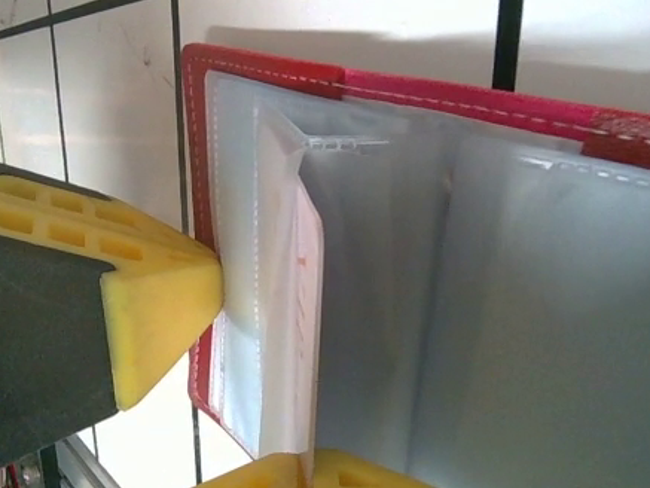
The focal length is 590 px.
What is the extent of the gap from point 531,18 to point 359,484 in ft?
0.228

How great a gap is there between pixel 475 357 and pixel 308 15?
74 millimetres

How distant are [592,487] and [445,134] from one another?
56 mm

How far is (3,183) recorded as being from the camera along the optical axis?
0.139 meters

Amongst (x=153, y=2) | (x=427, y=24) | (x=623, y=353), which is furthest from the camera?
(x=153, y=2)

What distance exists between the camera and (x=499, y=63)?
91mm

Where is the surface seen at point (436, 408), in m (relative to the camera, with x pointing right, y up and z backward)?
(0.020, -0.029, -0.104)

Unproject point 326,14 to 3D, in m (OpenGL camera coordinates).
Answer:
(0.000, 0.045, -0.116)

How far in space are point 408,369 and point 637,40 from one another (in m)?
0.061

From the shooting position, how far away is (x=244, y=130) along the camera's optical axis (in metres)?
0.132

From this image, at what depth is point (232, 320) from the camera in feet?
0.487

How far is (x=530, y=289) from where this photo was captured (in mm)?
86

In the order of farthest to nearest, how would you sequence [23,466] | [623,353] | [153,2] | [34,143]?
[23,466]
[34,143]
[153,2]
[623,353]

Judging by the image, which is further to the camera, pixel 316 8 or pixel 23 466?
pixel 23 466

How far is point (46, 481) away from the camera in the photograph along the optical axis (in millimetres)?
329

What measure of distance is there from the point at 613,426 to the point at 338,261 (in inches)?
1.99

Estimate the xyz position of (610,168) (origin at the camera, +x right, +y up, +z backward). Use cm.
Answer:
(3.6, 0.9, -7.6)

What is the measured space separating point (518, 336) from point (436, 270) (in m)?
0.017

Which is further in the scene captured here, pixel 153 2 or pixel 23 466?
pixel 23 466

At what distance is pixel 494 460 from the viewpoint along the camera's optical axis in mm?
96

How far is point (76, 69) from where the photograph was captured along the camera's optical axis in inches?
8.45

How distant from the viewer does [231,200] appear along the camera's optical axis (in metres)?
0.140

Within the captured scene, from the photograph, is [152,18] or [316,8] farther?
[152,18]
